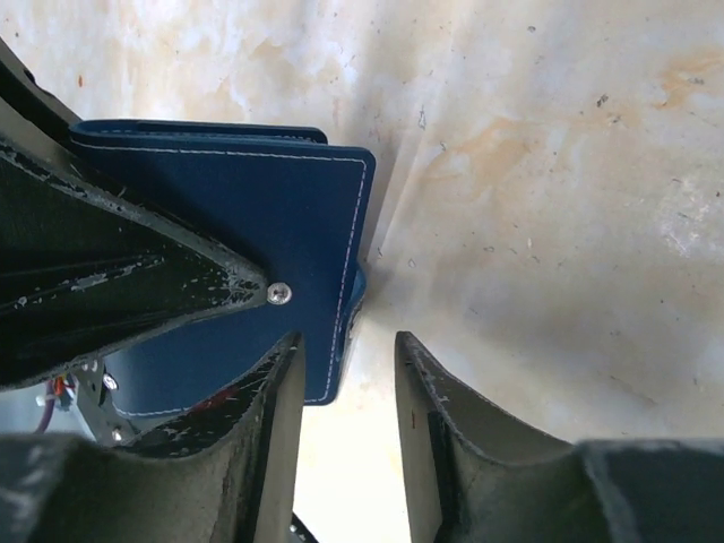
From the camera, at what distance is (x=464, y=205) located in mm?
149

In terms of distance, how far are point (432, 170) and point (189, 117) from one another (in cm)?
15.0

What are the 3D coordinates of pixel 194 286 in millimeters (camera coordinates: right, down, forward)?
(-50, 5, 144)

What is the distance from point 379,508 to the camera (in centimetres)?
18.4

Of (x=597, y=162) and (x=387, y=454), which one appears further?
(x=387, y=454)

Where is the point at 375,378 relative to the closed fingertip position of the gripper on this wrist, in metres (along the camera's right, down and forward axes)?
(0.008, 0.018, 0.031)

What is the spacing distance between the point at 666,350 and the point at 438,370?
0.057 m

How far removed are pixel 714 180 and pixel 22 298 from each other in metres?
0.163

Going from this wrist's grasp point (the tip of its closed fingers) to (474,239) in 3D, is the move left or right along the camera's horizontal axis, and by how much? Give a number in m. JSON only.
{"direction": "right", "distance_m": 0.037}

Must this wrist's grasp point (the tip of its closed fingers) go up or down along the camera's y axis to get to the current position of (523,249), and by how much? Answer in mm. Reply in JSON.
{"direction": "up", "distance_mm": 28}

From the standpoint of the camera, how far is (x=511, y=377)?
0.144 m

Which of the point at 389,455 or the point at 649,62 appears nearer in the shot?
the point at 649,62

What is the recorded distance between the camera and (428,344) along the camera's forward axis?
0.533ft

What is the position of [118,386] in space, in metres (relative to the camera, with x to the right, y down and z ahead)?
(-0.083, 0.039, 0.166)

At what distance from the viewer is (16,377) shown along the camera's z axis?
12.3 centimetres

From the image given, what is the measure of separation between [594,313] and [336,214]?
0.079 m

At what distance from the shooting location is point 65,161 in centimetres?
11.4

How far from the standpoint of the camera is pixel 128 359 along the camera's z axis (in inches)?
6.31

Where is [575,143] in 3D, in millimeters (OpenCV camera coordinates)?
(55, -33, 126)

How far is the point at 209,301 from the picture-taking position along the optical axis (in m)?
0.149

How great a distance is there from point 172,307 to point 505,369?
0.329 feet

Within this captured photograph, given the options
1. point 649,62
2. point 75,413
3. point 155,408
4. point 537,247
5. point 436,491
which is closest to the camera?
point 436,491

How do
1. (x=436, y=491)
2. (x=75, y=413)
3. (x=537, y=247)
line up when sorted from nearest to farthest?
1. (x=436, y=491)
2. (x=537, y=247)
3. (x=75, y=413)

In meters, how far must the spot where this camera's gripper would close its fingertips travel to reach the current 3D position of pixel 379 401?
0.041

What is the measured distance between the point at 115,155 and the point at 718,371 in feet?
0.505

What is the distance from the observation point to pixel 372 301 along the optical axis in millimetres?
177
